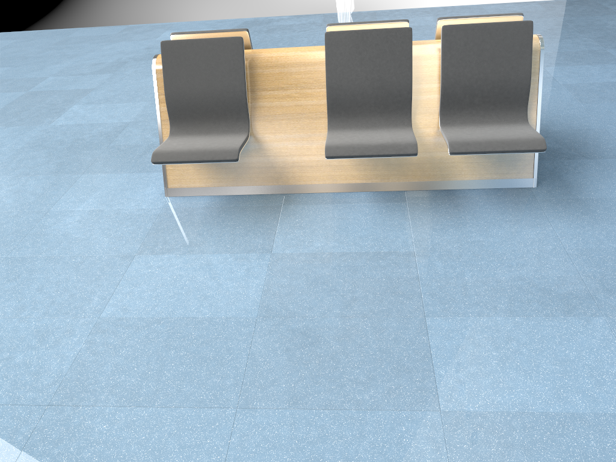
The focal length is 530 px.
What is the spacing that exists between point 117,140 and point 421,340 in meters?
3.09

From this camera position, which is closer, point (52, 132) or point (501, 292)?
point (501, 292)

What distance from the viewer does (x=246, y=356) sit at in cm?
219

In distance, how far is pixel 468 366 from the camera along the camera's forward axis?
2067 mm

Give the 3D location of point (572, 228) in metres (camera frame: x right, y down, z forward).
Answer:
(1.38, -0.01, 2.79)

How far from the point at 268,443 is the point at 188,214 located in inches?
66.4

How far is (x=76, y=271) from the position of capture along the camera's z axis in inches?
109

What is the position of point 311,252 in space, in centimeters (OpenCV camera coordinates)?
(2, 11, 277)

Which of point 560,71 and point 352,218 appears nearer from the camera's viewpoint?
point 352,218

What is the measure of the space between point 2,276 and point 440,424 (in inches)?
90.5

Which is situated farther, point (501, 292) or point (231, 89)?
point (231, 89)

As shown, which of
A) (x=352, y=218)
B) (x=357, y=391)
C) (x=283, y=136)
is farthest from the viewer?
(x=283, y=136)

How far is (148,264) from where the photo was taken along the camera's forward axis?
2787 millimetres

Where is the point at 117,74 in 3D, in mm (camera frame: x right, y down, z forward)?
(-2081, -1706, 5831)

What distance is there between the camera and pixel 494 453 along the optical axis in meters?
1.75

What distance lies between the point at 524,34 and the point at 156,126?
2.90 metres

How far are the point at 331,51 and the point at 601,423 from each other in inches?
88.6

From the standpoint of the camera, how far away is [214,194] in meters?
3.36

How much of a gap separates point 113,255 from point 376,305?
4.77 ft

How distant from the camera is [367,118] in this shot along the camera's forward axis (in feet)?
10.3

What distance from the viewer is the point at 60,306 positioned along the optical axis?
2.54 metres

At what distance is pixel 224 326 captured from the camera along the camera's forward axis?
92.4 inches

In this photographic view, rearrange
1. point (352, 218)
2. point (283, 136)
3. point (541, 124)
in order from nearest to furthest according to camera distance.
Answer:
point (352, 218) < point (283, 136) < point (541, 124)
